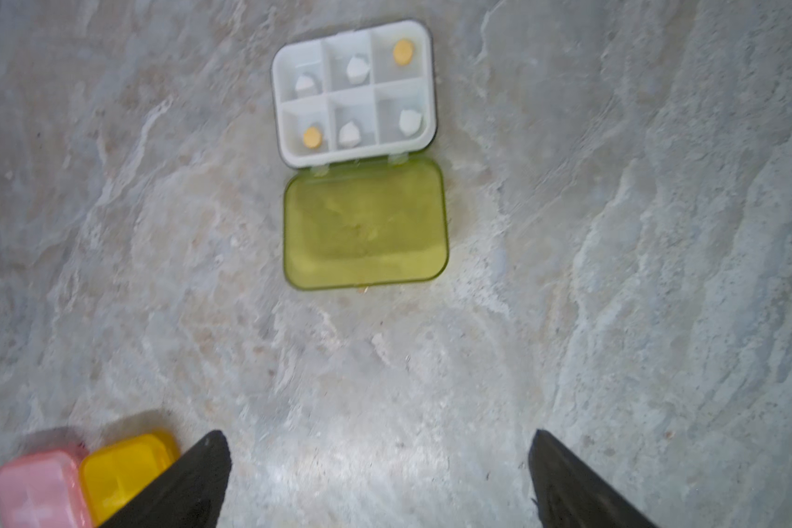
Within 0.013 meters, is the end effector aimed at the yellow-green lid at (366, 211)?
No
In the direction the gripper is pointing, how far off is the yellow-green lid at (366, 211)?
Around 5.2 inches to go.
